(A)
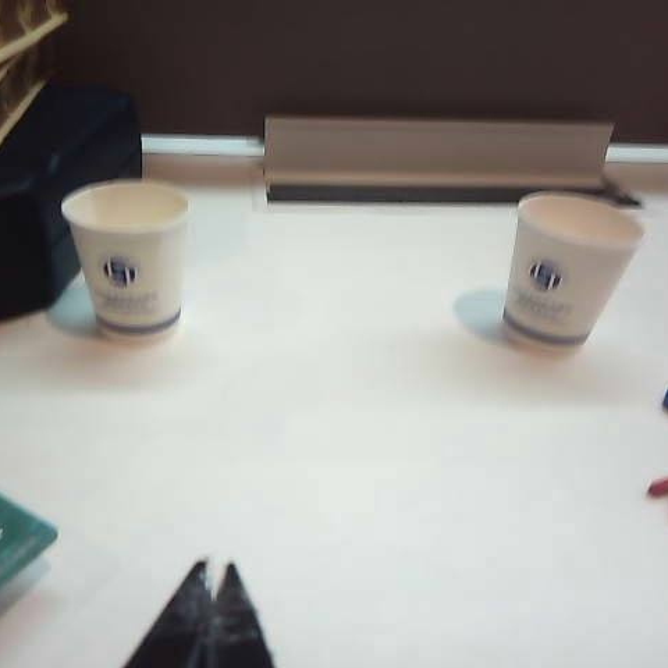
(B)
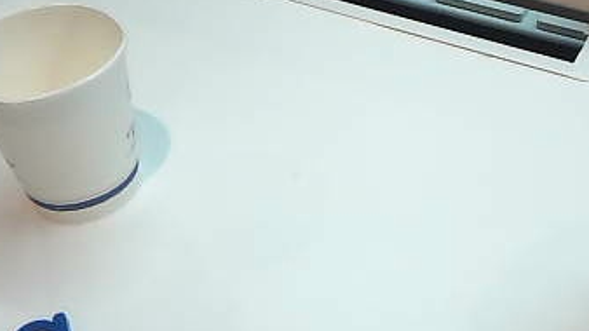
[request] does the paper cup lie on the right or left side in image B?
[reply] Left.
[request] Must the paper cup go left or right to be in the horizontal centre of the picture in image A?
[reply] Left.
